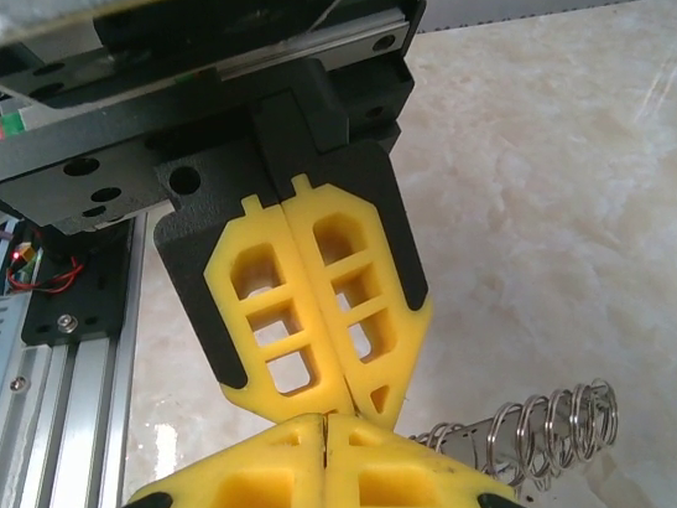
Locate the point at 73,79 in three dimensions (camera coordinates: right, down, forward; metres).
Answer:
(-0.041, -0.027, 0.074)

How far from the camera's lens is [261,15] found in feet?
0.250

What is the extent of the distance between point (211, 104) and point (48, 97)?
2.9cm

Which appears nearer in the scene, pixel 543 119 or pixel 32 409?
pixel 32 409

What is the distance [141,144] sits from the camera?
97 mm

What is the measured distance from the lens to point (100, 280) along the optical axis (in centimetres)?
36.9

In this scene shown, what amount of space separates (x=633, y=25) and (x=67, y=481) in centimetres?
71.1

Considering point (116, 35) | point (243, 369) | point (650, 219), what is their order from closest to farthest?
point (116, 35) → point (243, 369) → point (650, 219)

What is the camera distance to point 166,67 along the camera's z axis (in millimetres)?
86

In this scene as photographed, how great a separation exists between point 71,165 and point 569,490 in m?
0.294

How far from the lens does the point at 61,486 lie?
0.283 m

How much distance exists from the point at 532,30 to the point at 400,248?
58.4 centimetres

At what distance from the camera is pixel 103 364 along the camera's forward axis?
33.4 cm

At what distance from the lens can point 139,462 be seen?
29.0cm

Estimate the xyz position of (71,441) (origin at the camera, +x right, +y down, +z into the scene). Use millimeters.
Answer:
(-169, 119, 300)

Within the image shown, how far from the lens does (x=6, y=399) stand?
1.047 feet

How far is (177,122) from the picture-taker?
9.6cm

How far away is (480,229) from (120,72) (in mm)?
347

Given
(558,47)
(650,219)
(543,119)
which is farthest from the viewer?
(558,47)

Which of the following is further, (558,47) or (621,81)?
(558,47)

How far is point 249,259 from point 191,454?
0.770 ft

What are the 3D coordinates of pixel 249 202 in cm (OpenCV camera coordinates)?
(-1.8, -1.0, 9.9)

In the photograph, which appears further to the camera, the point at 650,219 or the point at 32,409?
the point at 650,219
